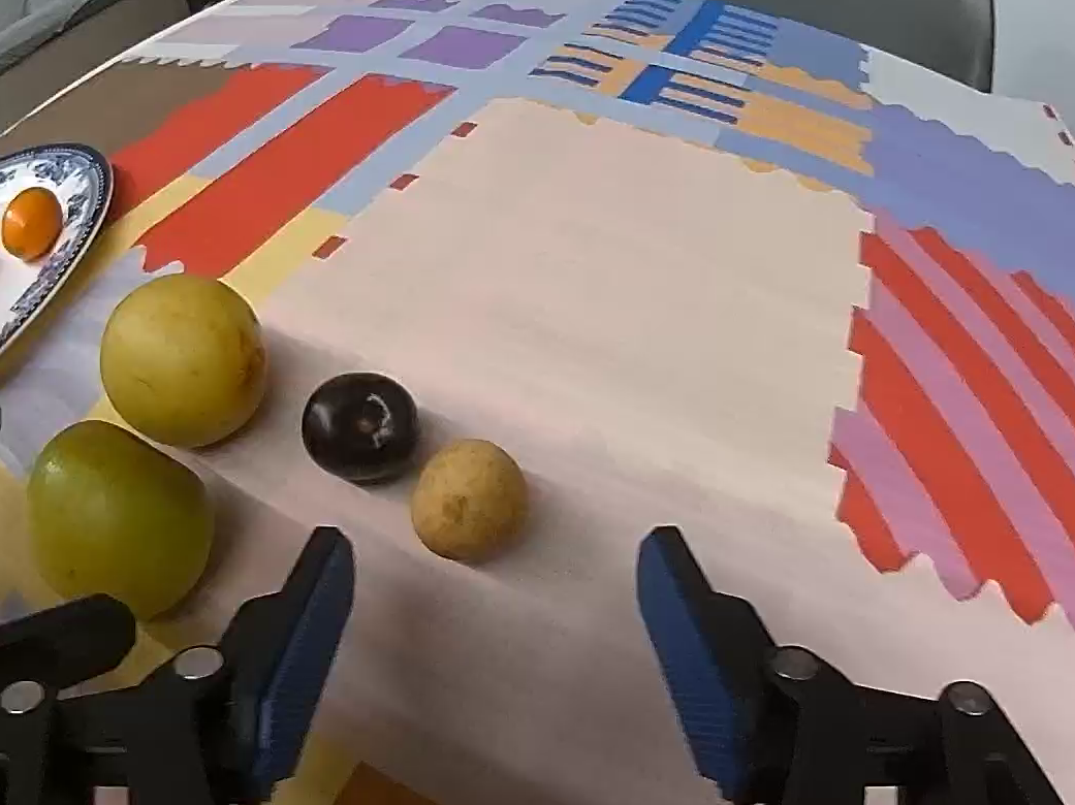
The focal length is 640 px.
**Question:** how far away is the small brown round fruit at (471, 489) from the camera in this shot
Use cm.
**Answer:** 13.5 cm.

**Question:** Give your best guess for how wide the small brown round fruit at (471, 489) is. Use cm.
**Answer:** 2.6 cm.

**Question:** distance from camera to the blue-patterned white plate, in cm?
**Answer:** 21.9 cm.

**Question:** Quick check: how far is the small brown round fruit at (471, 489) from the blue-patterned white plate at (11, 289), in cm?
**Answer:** 23.1 cm.

